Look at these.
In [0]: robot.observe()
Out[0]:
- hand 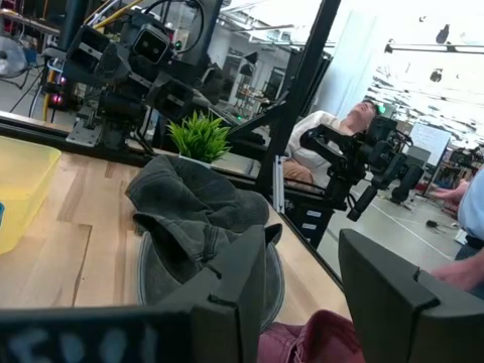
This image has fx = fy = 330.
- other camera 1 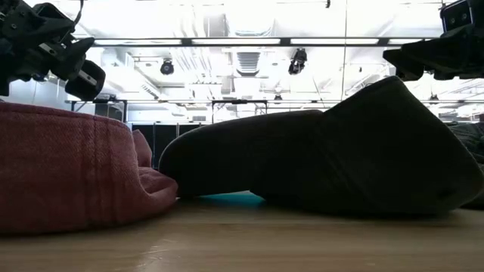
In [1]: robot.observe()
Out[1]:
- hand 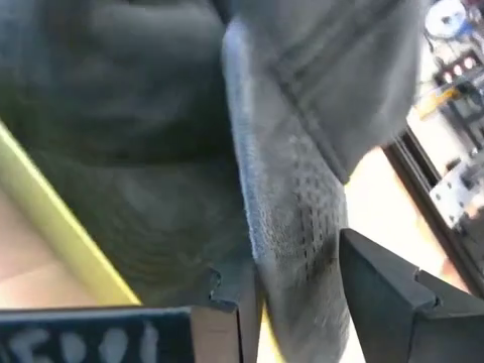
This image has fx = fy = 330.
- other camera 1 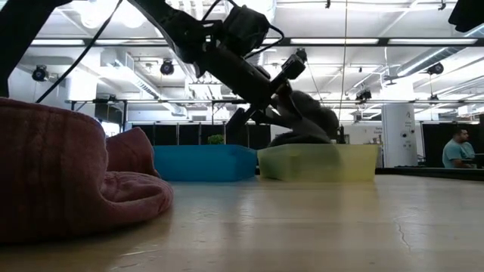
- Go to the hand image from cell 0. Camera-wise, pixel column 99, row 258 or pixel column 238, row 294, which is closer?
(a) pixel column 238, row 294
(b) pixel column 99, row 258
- a
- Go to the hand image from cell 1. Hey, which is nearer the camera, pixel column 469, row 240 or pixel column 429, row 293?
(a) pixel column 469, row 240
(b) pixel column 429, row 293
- b
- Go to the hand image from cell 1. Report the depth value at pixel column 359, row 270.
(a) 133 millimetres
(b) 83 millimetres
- b
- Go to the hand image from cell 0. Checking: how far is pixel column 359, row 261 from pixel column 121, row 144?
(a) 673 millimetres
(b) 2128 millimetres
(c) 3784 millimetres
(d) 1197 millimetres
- a
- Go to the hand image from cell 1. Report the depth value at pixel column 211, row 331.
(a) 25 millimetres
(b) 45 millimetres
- b
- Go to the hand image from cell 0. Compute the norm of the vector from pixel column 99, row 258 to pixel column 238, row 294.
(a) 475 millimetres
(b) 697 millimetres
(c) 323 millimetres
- c
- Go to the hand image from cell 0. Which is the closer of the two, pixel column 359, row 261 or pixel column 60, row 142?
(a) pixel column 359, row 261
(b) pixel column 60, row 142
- a
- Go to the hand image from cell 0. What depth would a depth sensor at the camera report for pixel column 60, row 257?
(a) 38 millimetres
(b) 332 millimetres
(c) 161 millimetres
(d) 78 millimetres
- b
